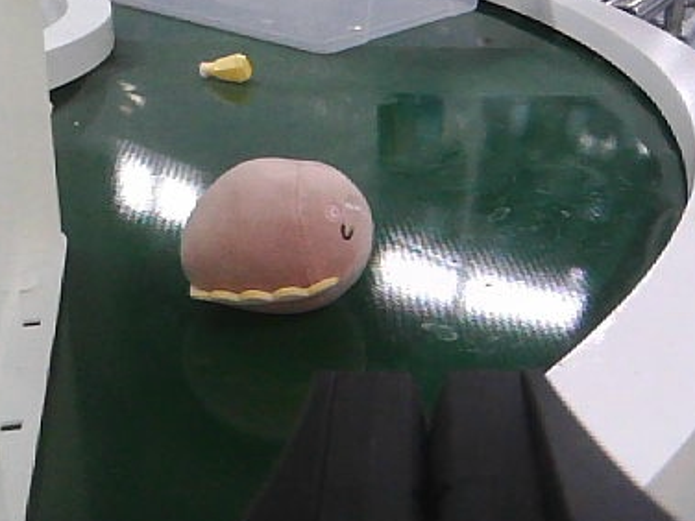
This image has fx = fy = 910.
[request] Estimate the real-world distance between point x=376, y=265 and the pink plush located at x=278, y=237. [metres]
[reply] About 0.097 meters
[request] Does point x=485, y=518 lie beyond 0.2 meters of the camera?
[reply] No
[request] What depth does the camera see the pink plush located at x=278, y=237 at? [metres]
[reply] About 0.428 meters
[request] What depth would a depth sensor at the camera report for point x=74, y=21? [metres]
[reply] About 0.814 meters
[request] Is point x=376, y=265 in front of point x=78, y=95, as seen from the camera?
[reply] Yes
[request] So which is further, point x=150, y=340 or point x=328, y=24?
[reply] Point x=328, y=24
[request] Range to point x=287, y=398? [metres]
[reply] About 0.399 meters
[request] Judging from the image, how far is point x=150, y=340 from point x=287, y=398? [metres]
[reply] About 0.078 meters
